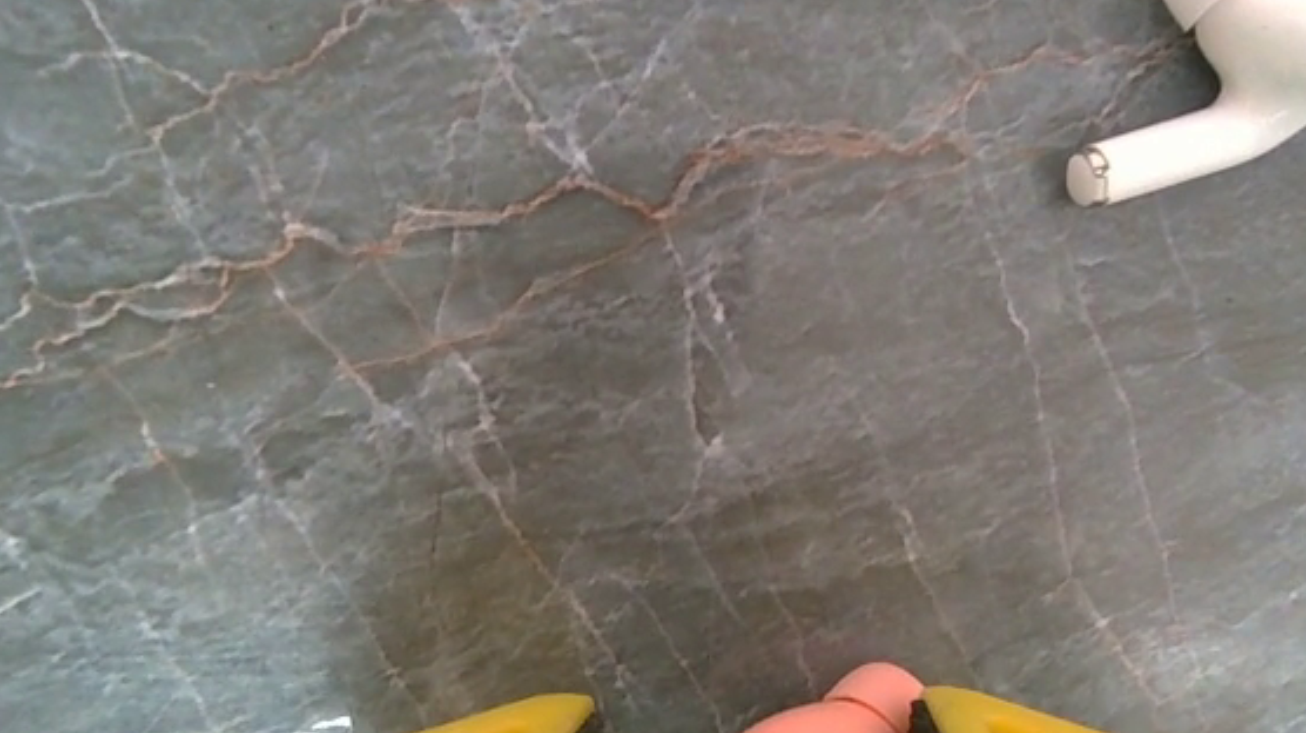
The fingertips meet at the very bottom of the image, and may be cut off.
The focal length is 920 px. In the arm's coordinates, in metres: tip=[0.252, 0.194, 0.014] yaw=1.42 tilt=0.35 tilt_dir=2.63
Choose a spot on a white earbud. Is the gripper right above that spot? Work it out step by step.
White earbud: at (1295, 22)
Spot straight below the gripper: (757, 730)
Offset right in the image ≈ 0.049 m
Offset up in the image ≈ 0.069 m
Image right, in the arm's axes = (cos(yaw), sin(yaw)) = (cos(1.42), sin(1.42)) = (0.150, 0.989)
Image up, in the arm's axes = (-sin(yaw), cos(yaw)) = (-0.989, 0.150)
Move = offset right × image right + offset up × image up = 0.049 × (0.150, 0.989) + 0.069 × (-0.989, 0.150) = (-0.061, 0.059) m
New position = tip + move = (0.252, 0.194) + (-0.061, 0.059) = (0.191, 0.253) m
Distance to move = √((-0.061)² + 0.059²) = 0.085 m
Lined up (within 0.02 m)? 0.085 ≥ 0.02, so no
